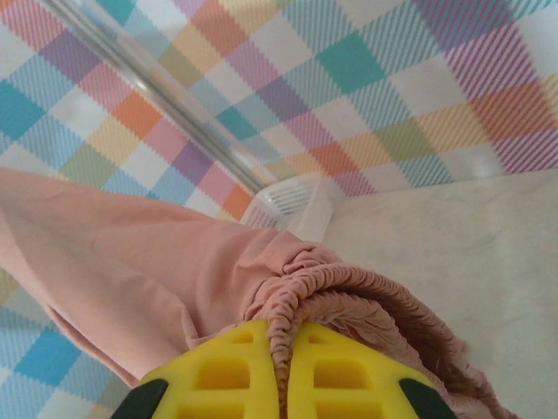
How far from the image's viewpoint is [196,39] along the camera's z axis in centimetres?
66.4

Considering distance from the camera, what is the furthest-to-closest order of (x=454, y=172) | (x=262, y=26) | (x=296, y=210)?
(x=296, y=210), (x=454, y=172), (x=262, y=26)

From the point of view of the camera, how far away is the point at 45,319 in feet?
2.199

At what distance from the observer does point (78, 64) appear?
74.6 centimetres

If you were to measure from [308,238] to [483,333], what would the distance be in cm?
37.3

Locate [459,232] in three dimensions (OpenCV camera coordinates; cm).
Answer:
(30.3, 3.8, 58.2)

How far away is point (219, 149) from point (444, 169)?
0.554m

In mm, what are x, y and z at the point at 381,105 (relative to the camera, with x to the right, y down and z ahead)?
(175, -178, 594)

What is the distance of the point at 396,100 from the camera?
0.574 m

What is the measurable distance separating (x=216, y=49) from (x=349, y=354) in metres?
0.692

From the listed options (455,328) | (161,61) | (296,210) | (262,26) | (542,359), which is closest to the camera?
(542,359)

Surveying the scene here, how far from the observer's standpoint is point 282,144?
2.662ft

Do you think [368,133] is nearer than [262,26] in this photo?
No

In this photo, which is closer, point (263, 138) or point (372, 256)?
point (372, 256)

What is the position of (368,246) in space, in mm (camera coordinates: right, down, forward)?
(181, 74, 706)

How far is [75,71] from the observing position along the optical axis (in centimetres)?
74.2

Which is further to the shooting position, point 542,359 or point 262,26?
point 262,26

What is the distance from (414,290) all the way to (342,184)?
0.333 metres

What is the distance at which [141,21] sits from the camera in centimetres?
69.3

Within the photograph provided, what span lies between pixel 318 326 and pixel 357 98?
0.580 m

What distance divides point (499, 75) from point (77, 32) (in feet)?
2.674

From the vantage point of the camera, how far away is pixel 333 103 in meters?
0.642

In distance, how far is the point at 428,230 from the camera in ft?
2.071
